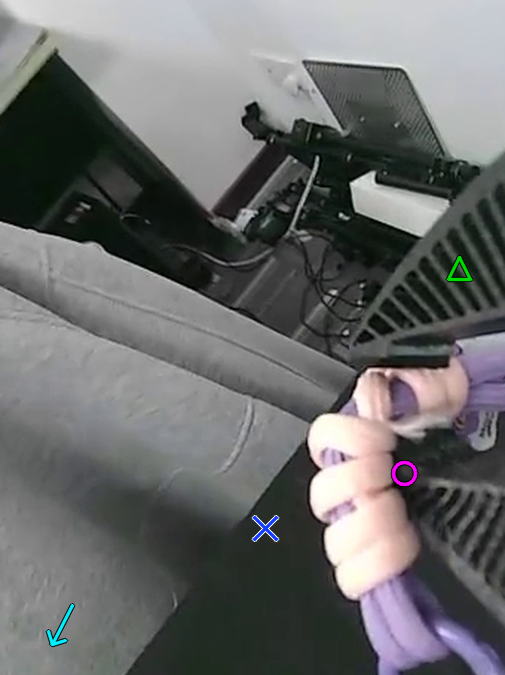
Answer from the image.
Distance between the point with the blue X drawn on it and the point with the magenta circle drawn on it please Around 29.4 cm.
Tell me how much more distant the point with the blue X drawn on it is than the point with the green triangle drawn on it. Around 29.2 cm.
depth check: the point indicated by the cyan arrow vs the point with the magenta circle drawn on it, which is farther The point indicated by the cyan arrow.
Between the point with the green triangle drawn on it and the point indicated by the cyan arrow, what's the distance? Around 43.6 cm.
